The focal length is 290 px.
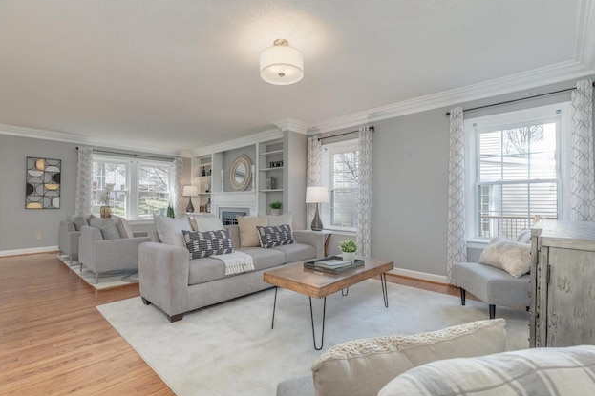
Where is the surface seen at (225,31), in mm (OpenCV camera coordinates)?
(-611, -1417, 2441)

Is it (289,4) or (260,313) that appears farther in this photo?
(260,313)

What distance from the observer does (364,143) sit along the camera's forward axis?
466 cm

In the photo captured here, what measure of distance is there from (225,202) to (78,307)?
4.15 metres

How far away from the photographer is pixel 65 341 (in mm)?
2249

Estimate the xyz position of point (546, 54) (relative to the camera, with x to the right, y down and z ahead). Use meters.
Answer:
(2.48, -1.43, 2.86)

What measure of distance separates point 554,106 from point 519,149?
1.81 feet

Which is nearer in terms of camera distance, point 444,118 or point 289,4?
point 289,4

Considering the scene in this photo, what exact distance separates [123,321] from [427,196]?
12.8ft

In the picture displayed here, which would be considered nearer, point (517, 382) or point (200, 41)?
point (517, 382)

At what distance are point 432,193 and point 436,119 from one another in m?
1.03

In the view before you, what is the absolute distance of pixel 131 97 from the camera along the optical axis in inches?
158

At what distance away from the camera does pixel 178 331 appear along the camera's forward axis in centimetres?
241

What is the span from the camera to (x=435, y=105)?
13.2 ft

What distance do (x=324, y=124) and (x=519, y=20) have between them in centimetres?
322

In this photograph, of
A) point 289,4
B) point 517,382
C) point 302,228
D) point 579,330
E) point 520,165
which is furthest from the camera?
point 302,228

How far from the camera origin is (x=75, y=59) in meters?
2.92

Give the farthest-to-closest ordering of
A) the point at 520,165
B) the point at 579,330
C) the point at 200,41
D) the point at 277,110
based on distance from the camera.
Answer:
1. the point at 277,110
2. the point at 520,165
3. the point at 200,41
4. the point at 579,330

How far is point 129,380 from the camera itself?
178 centimetres

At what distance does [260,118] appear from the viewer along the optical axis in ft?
16.7

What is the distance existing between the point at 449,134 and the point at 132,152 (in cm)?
694

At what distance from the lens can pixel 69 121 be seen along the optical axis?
5.17m

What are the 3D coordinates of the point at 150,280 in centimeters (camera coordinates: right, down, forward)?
(-145, 81, 284)
